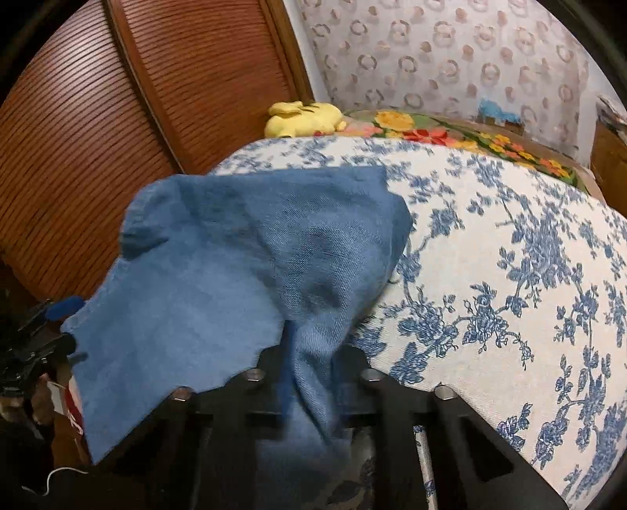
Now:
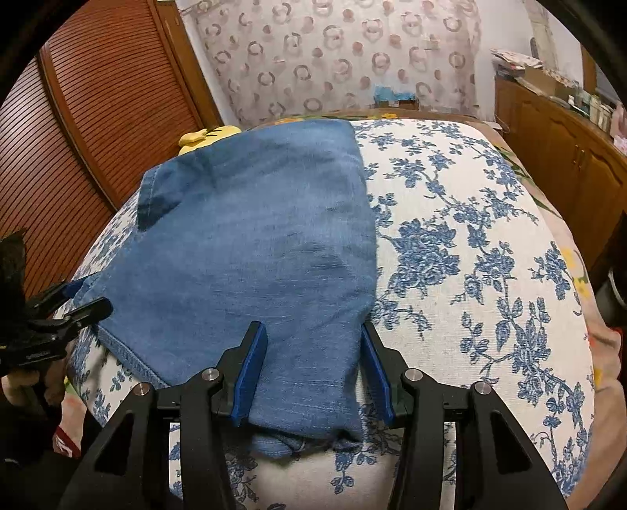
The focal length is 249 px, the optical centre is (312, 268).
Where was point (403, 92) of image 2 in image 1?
[508, 111]
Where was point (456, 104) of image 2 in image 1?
[558, 140]
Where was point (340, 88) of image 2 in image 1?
[445, 90]
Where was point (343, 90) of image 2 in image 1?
[447, 93]
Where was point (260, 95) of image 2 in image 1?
[358, 78]
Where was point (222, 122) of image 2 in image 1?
[315, 99]
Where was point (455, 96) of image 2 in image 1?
[558, 131]
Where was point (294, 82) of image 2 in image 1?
[397, 72]
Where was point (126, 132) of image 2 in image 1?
[209, 87]
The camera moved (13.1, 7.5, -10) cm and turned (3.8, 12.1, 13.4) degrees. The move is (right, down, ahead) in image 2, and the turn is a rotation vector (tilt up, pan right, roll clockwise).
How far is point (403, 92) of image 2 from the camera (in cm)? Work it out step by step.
Same point in image 1: (508, 111)
Lens distortion: too large to triangulate
Estimated depth ≈ 137.9 cm
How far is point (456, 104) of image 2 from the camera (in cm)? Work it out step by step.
Same point in image 1: (558, 140)
Lens distortion: too large to triangulate
Estimated depth ≈ 129.7 cm
